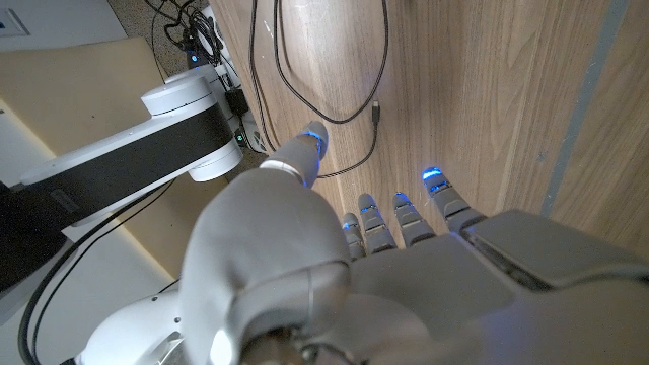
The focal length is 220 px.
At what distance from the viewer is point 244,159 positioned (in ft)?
4.80

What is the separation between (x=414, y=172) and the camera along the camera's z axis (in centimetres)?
38.8

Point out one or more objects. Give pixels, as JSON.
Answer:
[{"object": "cable", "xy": [343, 121]}]

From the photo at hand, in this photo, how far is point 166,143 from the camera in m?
0.52

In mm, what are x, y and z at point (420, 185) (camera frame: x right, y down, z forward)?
(169, -14, 400)

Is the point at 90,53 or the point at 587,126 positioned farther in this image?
the point at 90,53

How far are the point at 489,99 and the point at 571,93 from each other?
0.10 meters

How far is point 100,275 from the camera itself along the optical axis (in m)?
0.90

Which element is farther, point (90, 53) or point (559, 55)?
point (90, 53)

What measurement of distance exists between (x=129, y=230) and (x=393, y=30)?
1.23m

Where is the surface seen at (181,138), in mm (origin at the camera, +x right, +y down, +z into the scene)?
(-342, -120, 532)

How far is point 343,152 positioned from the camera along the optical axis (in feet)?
1.24

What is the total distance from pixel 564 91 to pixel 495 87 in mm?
91

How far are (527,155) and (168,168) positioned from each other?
716 millimetres

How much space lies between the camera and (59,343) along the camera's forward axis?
0.79m

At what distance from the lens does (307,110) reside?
0.34 m

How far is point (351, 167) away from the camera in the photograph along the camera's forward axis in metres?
0.39

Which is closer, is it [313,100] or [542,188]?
[313,100]
